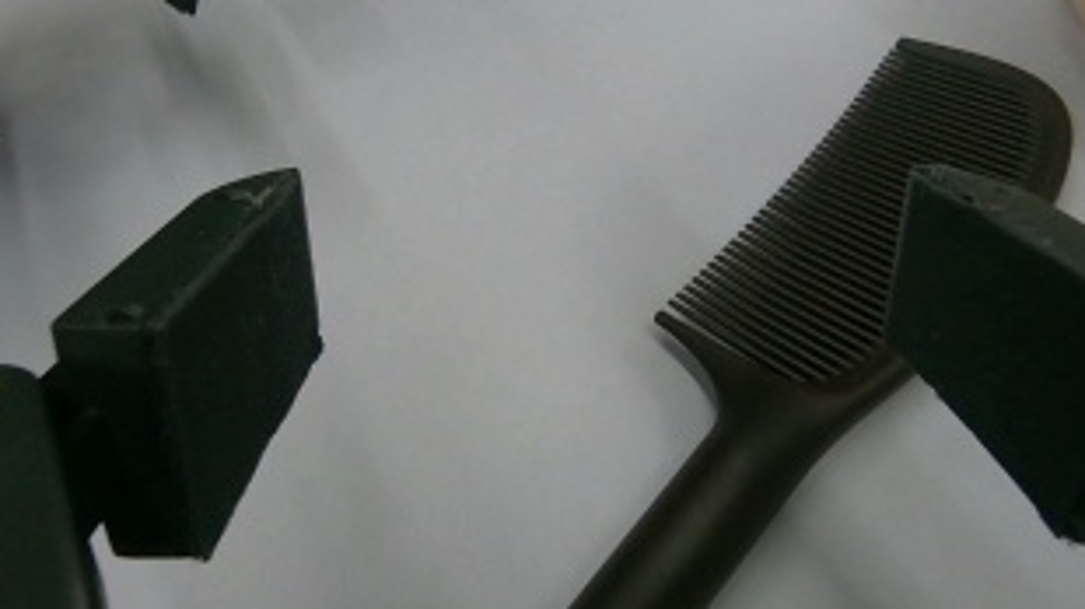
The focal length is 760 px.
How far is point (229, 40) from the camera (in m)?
0.282
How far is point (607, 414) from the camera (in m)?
0.168
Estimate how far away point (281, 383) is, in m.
0.089
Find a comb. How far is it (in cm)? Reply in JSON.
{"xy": [775, 320], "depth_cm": 16.4}
